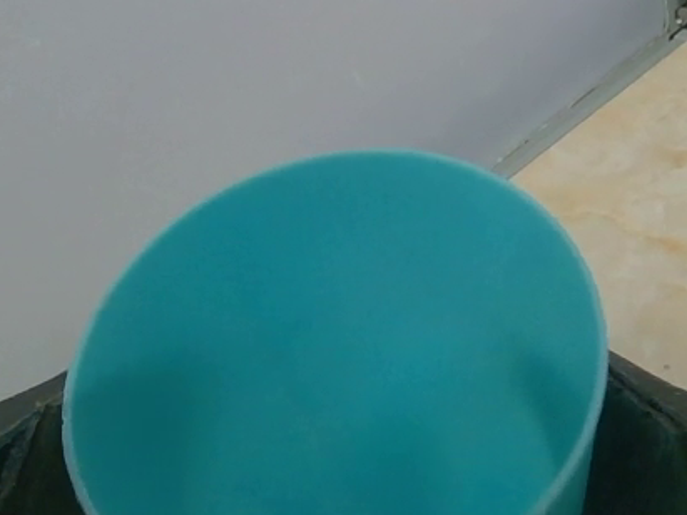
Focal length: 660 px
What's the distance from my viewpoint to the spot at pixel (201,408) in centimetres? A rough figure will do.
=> 13 cm
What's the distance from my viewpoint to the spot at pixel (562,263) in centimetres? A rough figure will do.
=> 11 cm
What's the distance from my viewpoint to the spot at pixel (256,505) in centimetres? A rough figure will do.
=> 14 cm
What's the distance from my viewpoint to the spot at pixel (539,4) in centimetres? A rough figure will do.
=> 40 cm
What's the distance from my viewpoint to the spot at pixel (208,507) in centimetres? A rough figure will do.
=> 13 cm
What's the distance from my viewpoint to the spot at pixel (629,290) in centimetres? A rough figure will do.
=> 28 cm
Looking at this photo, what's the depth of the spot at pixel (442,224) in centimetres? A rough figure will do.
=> 13 cm
